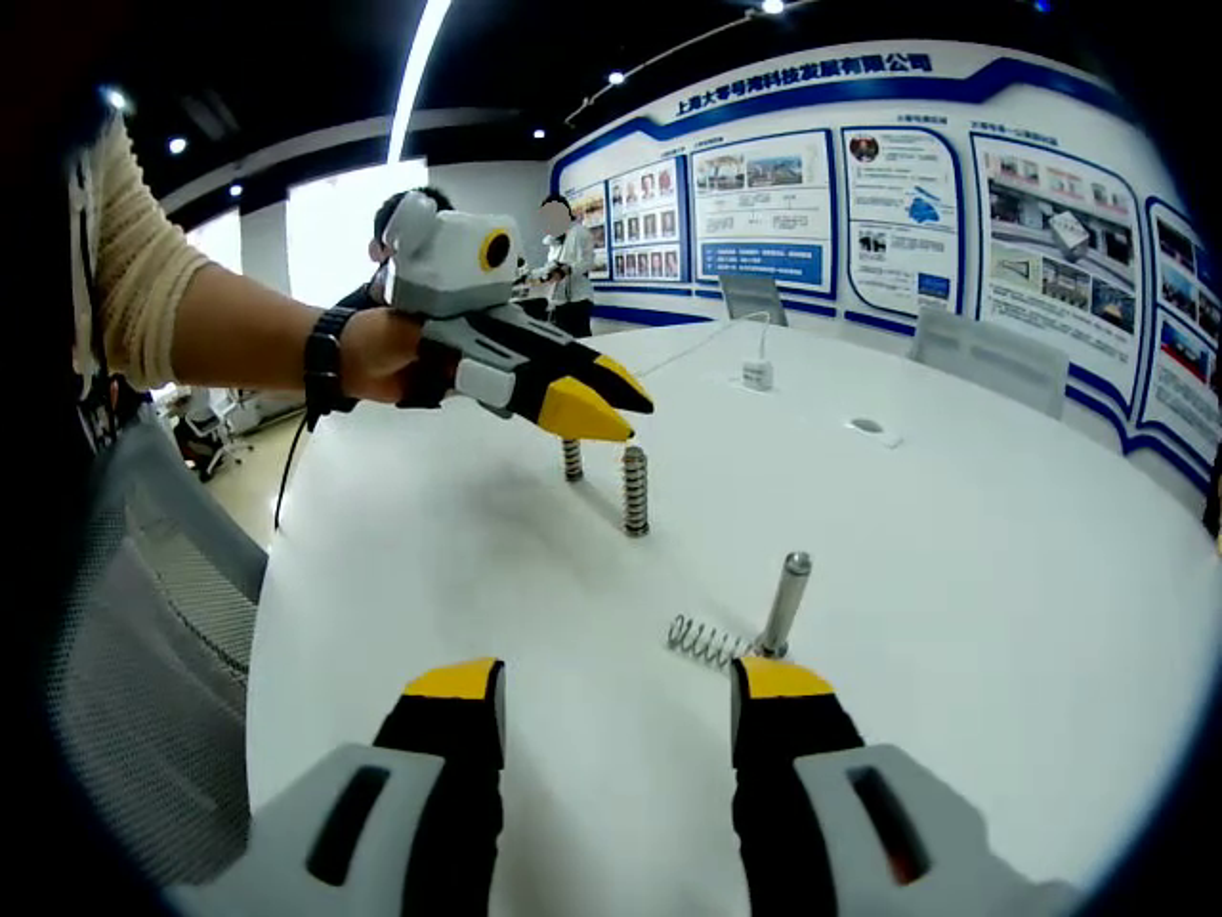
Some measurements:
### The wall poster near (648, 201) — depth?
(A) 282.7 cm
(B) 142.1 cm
A

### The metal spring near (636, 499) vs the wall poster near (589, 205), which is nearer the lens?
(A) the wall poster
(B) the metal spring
B

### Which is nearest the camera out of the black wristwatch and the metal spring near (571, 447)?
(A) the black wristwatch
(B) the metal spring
A

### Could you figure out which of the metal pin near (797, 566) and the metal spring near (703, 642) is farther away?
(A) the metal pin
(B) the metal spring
B

